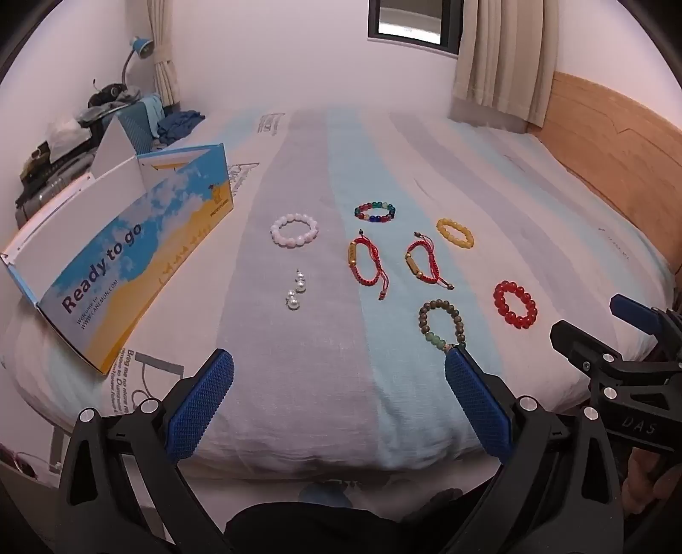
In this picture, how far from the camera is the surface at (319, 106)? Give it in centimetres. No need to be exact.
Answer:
Looks like 109 centimetres.
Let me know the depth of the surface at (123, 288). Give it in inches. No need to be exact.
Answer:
Around 8 inches.
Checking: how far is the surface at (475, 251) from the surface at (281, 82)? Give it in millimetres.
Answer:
Around 1191 millimetres, point to point.
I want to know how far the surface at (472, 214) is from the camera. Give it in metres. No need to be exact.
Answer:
Roughly 0.44 metres.
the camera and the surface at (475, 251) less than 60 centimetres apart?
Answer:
Yes.
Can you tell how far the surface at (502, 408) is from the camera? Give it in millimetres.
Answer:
The depth is 61 millimetres.
